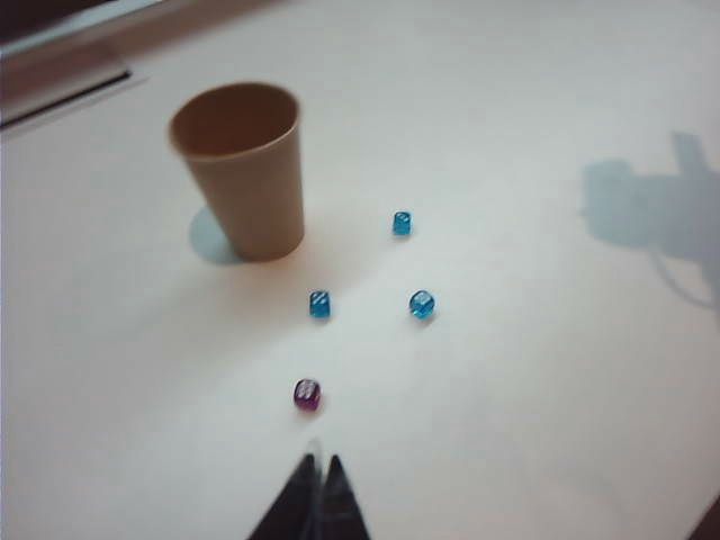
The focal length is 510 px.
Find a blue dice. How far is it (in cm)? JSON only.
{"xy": [318, 297], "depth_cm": 30.7}
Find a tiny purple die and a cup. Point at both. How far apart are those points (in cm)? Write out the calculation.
Tiny purple die: pixel (306, 396), depth ≈ 26.7 cm
Cup: pixel (236, 134), depth ≈ 33.1 cm
Difference across the image ≈ 16.3 cm
Depth difference = 33.1 − 26.7 = 6.4 cm
Total distance = √(difference across the image² + depth difference²) = √(16.3² + 6.4²) = 17.5 cm
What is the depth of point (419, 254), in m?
0.342
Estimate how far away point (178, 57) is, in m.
0.527
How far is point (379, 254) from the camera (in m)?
0.344
